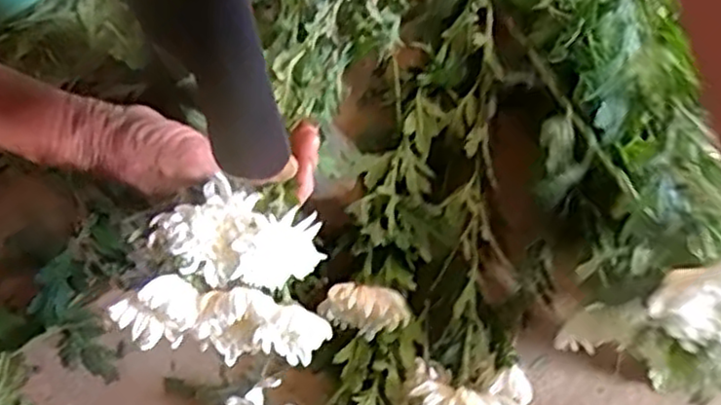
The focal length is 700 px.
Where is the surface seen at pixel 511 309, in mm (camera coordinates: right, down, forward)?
(111, 79, 522)

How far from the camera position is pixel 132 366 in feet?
1.666

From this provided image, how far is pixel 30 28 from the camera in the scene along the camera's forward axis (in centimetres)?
64.3

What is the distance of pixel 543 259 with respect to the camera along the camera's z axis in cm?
52.5

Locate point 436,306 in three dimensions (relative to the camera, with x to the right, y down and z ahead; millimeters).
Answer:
(55, 75, 507)

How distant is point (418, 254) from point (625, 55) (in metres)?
0.212

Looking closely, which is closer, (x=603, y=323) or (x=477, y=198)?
(x=603, y=323)

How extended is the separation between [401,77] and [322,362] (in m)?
0.263

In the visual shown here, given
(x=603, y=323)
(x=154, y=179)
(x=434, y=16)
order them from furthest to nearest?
(x=434, y=16)
(x=603, y=323)
(x=154, y=179)

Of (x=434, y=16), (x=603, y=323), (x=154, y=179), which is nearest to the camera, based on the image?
(x=154, y=179)

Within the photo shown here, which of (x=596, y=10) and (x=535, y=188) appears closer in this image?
(x=535, y=188)

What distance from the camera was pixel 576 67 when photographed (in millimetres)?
571

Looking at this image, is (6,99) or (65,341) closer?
(6,99)

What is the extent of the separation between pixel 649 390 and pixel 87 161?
0.409 m

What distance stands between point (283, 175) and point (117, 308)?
0.130m

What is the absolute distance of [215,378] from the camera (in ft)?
1.646

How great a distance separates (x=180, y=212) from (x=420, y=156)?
0.234 metres

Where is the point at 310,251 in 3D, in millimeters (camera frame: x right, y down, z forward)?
(-28, 27, 388)

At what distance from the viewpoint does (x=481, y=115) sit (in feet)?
1.866

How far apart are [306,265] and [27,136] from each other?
0.174m

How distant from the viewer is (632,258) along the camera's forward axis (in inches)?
15.83

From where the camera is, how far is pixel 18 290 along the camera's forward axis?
21.11 inches

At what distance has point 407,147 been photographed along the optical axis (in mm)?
557
